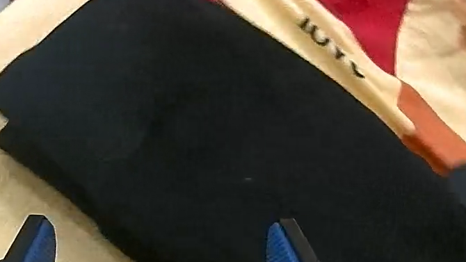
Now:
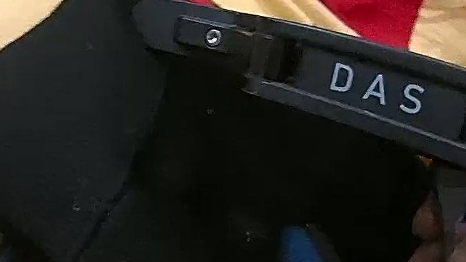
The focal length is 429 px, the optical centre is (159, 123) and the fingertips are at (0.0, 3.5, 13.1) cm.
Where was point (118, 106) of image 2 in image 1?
[142, 78]
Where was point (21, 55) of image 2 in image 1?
[66, 36]
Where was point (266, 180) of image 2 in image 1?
[259, 140]
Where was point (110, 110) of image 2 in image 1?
[136, 80]
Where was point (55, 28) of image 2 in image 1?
[91, 16]
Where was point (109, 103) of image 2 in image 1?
[136, 75]
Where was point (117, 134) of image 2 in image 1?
[141, 104]
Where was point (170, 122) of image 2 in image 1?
[182, 92]
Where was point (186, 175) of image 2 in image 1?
[198, 138]
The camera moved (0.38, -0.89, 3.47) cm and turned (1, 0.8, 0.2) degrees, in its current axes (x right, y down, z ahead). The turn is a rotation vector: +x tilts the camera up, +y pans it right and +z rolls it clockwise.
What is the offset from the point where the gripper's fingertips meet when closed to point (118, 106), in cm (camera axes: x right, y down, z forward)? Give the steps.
In image 1: (142, 78)
Lens distortion: small
Without the rotation = (142, 78) rotated by (-1, -0.8, -0.2) degrees = (136, 86)
Parallax in y = 86 - 106 = -20 px
Pixels from centre = 86 - 123 = -37 px
Depth = (focal length · move down - pixels from centre · move ahead) / parallax = (429 · (-0.89) - (-37) · 3.47) / (-20) = (-381.81 - (-128.39)) / (-20) = -253.42 / (-20) = 12.7 cm
Right of the camera = (x - centre x) · depth / focal length = (118 - 159) · 12.7 / 429 = -1.2 cm
Down from the camera = (y - centre y) · depth / focal length = (106 - 123) · 12.7 / 429 = -0.5 cm
From the fingertips = (right, down, depth) - fingertips = (-1.2, -0.5, 12.7) - (0.0, 3.5, 13.1) = (-1.2, -4.0, -0.4) cm
Between the fingers? no
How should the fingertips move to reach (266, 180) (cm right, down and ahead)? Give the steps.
In image 1: (259, 140)
Lens distortion: small
Without the rotation = (259, 140) rotated by (-1, -0.8, -0.2) degrees = (253, 147)
Parallax in y = 147 - 180 = -33 px
Pixels from centre = 147 - 123 = 24 px
Depth = (focal length · move down - pixels from centre · move ahead) / parallax = (429 · (-0.89) - 24 · 3.47) / (-33) = (-381.81 - 83.28) / (-33) = -465.09 / (-33) = 14.1 cm
Right of the camera = (x - centre x) · depth / focal length = (266 - 159) · 14.1 / 429 = 3.5 cm
Down from the camera = (y - centre y) · depth / focal length = (180 - 123) · 14.1 / 429 = 1.9 cm
From the fingertips = (right, down, depth) - fingertips = (3.5, 1.9, 14.1) - (0.0, 3.5, 13.1) = (3.5, -1.6, 1.0) cm
Between the fingers? maybe
